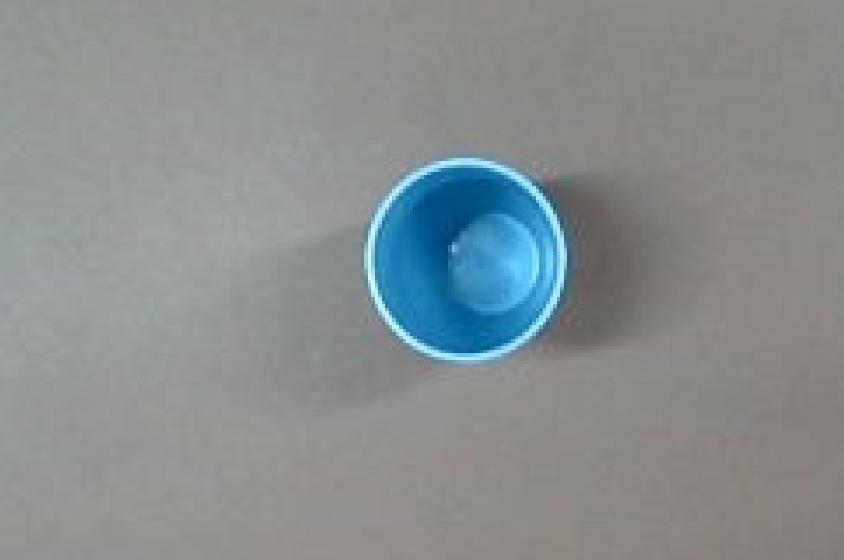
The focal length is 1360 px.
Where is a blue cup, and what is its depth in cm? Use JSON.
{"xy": [464, 243], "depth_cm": 61.9}
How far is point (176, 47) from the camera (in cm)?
60.9
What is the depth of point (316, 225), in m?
0.620
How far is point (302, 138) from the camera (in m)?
0.615
